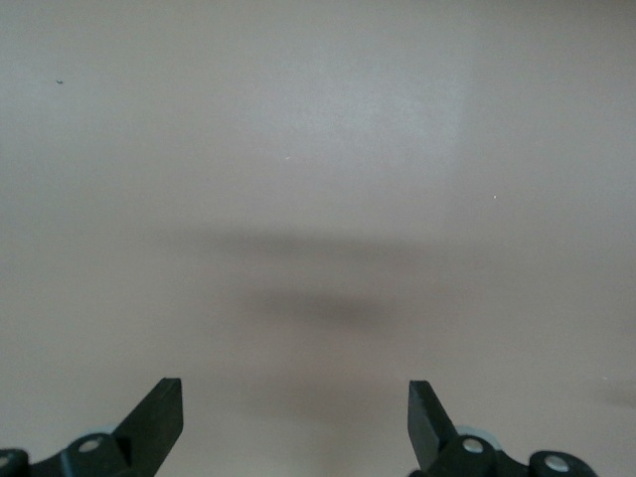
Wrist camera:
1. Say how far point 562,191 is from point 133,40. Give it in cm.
~58.0 cm
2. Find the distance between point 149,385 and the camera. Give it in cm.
~57.3 cm
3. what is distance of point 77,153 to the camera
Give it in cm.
~51.2 cm
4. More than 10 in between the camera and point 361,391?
yes
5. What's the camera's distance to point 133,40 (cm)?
~48.1 cm
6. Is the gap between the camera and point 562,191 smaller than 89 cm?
yes
